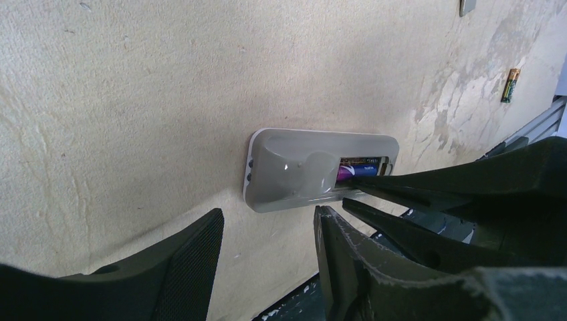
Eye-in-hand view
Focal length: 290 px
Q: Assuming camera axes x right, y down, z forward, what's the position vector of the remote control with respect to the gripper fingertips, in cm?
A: [1.6, -2.0, 1.7]
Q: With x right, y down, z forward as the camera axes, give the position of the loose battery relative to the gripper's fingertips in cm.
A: [29.7, -12.5, 22.0]
